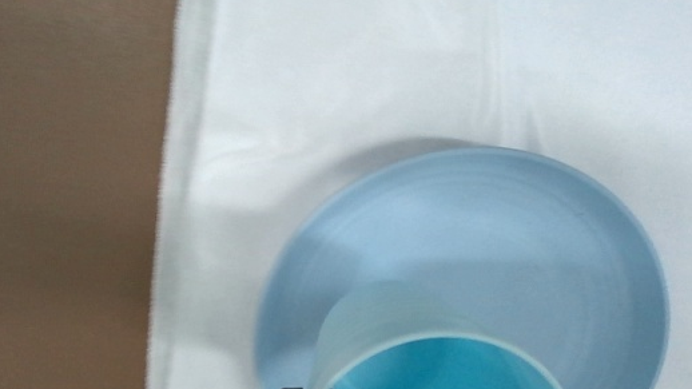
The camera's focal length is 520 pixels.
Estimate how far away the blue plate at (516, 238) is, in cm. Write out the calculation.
Actual span ~ 19.3 cm
Opposite edges: (283, 253), (665, 331)
Apparent span = sqrt((665 - 283)**2 + (331 - 253)**2) = 390 px
Distance from the camera = focal length * actual span / apparent span = 520 * 19.3 / 390 = 25.7 cm
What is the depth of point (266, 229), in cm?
24.9
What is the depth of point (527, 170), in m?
0.235
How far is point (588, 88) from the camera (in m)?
0.231
